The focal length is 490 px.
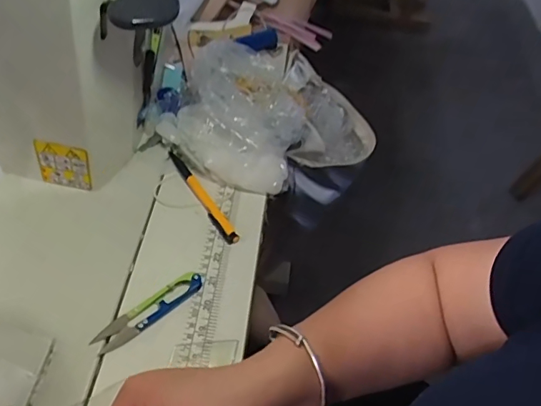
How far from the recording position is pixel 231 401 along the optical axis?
28.7cm

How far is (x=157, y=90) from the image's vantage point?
1.964ft

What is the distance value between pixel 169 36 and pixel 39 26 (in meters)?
0.321

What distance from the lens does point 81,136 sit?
44.5 centimetres

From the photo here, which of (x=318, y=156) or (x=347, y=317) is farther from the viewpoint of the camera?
(x=318, y=156)

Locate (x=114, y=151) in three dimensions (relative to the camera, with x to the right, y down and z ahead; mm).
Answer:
(-159, -52, 502)

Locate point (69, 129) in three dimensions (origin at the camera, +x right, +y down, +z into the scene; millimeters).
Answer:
(-179, -65, 438)

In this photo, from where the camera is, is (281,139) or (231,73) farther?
(231,73)

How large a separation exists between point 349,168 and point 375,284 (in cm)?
27.3

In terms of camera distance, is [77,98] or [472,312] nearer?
[472,312]

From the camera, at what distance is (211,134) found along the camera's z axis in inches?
20.36

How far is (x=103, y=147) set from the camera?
1.564 ft

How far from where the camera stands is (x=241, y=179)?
519mm

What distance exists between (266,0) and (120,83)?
403 mm

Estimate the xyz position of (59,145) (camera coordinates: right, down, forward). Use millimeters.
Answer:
(-195, -53, 454)

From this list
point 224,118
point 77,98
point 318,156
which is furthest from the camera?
point 318,156

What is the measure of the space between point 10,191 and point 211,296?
0.227 meters

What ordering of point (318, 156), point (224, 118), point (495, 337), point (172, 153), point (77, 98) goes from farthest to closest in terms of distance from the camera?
point (318, 156) → point (172, 153) → point (224, 118) → point (77, 98) → point (495, 337)

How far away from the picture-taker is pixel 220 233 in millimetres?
484

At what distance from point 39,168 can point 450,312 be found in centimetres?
39.4

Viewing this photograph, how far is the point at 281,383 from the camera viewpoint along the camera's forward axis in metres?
0.303

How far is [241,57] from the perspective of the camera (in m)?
0.554

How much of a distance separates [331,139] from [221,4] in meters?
0.268
